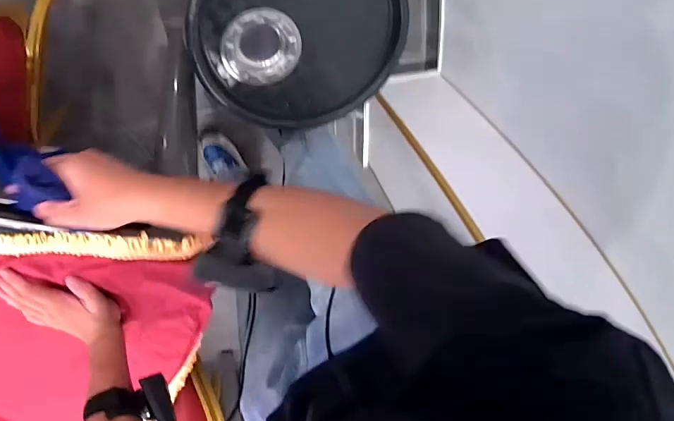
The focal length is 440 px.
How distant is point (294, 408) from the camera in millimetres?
569

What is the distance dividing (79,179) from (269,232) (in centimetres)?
19.3

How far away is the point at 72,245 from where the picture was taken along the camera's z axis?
39.1 cm

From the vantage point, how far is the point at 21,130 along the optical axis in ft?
1.900

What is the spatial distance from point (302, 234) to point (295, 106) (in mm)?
456

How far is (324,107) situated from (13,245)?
570 mm

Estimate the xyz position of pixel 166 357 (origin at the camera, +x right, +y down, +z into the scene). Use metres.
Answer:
(-0.243, 0.227, 0.589)

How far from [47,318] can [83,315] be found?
1.98 inches

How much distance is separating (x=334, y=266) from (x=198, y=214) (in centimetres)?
17.8

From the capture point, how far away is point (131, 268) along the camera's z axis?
42.9 cm

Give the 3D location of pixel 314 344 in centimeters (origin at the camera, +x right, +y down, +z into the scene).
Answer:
(-2.7, 19.7, 62.2)

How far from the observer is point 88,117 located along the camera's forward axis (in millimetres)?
954

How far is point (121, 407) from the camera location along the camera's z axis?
0.401 metres

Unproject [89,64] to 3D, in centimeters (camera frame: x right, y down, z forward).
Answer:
(-62.8, -37.2, 94.1)

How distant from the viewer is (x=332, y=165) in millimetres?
805

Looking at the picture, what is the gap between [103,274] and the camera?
0.429 m

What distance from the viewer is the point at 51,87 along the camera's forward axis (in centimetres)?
80.9
